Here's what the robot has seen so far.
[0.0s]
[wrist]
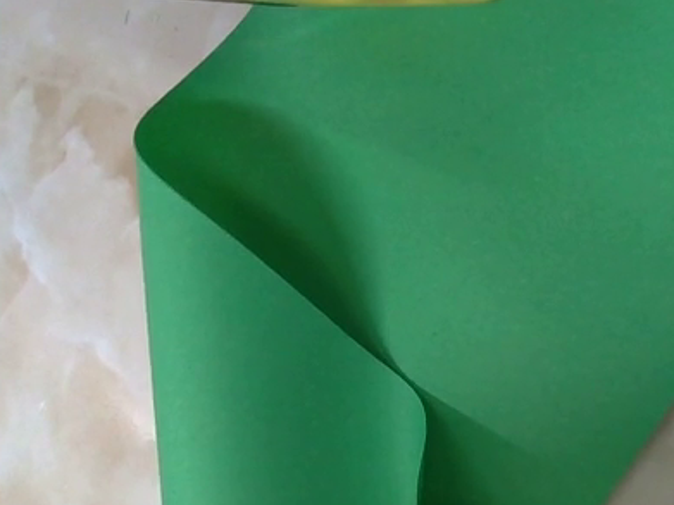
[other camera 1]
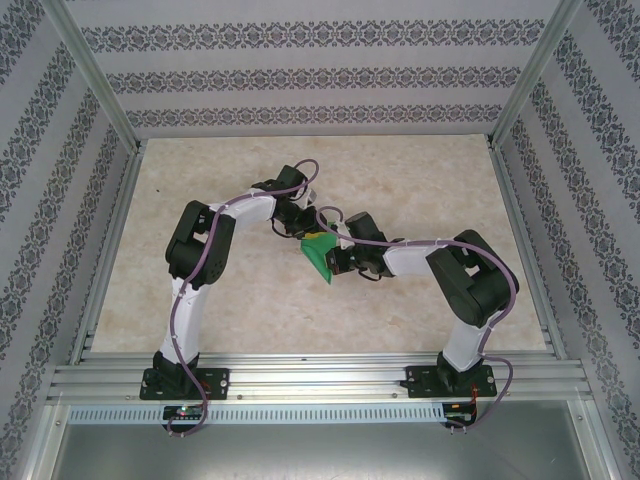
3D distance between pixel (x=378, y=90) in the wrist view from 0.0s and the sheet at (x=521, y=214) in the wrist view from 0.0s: 31 millimetres
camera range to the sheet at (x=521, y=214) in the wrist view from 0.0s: 93 millimetres
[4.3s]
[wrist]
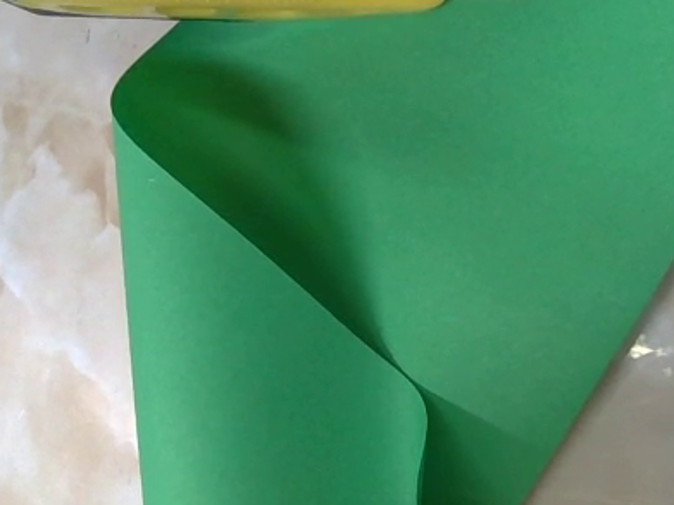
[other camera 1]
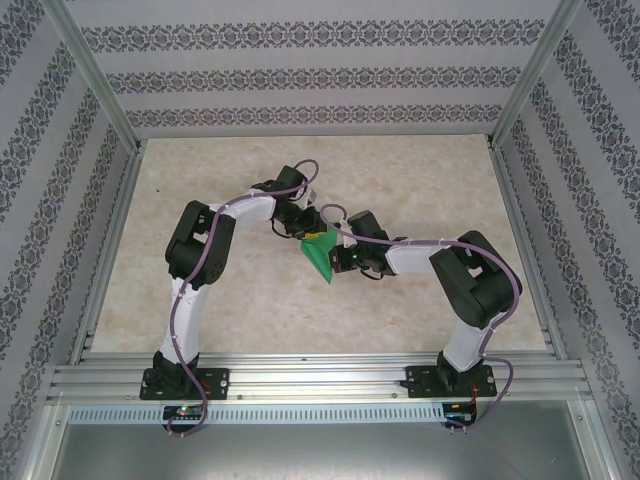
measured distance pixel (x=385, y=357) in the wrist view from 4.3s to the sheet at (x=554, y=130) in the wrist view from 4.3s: 41 millimetres
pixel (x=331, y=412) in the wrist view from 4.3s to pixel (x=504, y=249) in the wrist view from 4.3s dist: 36 millimetres
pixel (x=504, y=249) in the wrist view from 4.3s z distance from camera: 92 millimetres
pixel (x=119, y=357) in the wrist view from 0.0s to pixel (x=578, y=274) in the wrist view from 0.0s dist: 87 millimetres
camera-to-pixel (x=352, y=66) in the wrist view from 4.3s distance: 109 millimetres
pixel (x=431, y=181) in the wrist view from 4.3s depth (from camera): 99 millimetres
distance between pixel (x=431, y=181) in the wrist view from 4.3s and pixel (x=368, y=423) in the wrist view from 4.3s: 37 millimetres
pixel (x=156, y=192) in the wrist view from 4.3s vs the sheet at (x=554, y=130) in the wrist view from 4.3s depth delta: 33 millimetres
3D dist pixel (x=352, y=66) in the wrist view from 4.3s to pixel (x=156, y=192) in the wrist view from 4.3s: 42 millimetres
